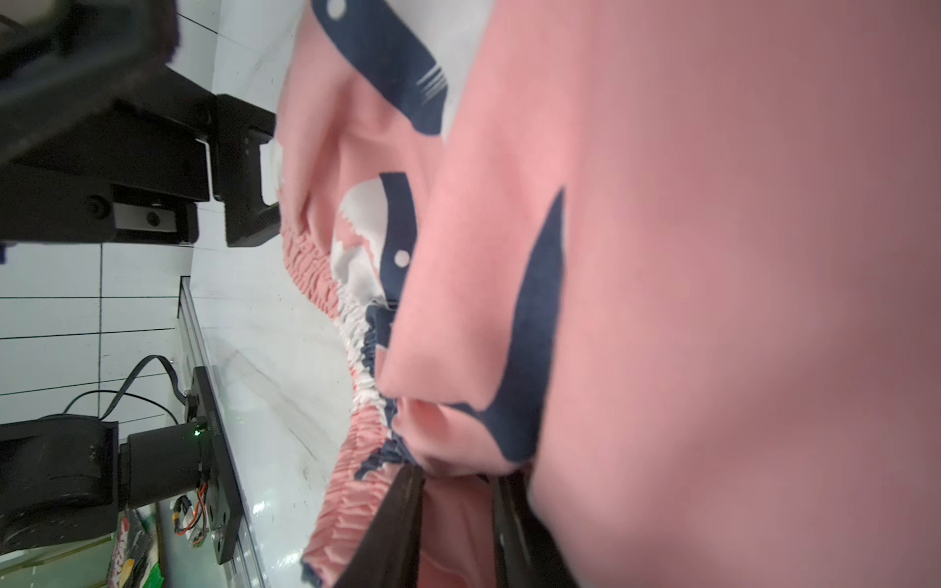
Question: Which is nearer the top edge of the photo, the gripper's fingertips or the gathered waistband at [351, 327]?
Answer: the gathered waistband at [351, 327]

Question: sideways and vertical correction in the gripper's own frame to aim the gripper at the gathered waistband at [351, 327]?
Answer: 3.6cm to the left and 3.2cm up

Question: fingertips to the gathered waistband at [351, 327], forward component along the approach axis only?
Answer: approximately 2.7cm

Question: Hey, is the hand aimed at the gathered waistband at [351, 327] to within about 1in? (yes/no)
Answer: no

